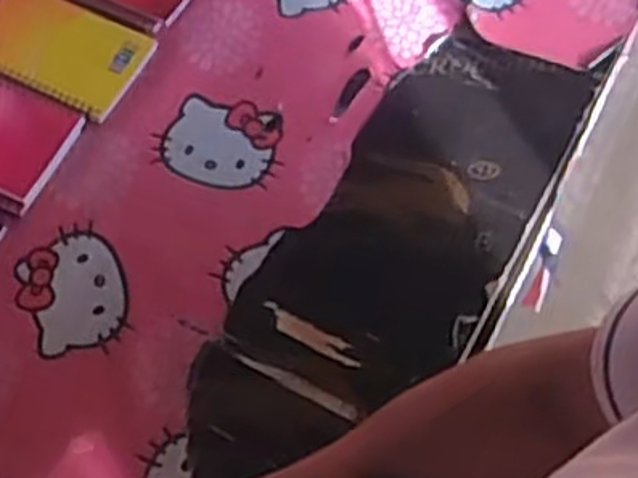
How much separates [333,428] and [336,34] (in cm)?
31.1

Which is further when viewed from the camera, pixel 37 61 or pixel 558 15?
pixel 558 15

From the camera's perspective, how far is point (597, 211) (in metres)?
1.844

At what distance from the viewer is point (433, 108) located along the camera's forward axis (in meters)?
0.720

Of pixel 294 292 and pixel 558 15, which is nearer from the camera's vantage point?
pixel 294 292

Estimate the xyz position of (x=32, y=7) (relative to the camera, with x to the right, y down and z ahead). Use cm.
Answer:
(-21.9, -17.8, 72.0)

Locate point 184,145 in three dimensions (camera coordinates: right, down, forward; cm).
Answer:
(-9.8, -6.7, 69.1)

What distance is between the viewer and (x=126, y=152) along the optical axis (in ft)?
2.235

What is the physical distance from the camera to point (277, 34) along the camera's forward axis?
0.741 m

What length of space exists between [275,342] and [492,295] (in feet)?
0.491

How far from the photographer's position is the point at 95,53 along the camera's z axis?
709 mm

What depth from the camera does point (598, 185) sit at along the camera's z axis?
185.3 cm

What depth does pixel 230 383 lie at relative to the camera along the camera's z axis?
1.987 ft

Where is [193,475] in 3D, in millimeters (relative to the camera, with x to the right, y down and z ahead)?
(-76, 143, 581)

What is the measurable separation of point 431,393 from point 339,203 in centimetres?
22.1

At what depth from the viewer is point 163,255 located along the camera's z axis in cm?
64.8

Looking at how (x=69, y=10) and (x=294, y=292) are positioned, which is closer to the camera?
(x=294, y=292)

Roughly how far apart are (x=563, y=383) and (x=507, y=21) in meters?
0.380

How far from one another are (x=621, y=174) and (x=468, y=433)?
4.942 ft

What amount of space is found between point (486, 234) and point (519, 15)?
198 millimetres

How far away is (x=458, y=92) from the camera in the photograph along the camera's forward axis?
0.730 meters
